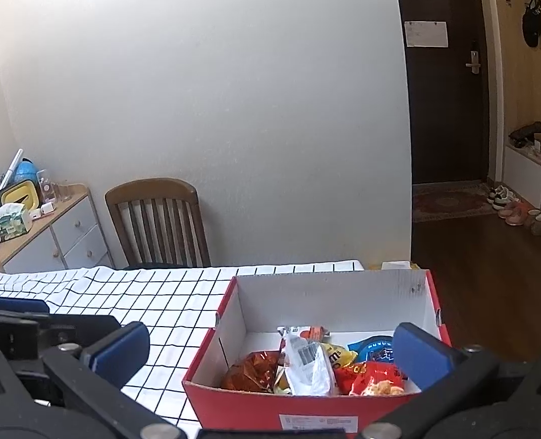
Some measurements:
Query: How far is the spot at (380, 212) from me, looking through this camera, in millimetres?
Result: 1386 millimetres
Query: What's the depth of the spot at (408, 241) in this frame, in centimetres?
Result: 143 centimetres
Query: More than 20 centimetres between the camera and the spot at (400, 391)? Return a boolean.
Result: true
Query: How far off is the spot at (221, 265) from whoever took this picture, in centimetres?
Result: 153 centimetres
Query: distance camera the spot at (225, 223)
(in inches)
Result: 57 inches
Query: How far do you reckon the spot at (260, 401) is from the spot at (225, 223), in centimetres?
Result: 114 centimetres
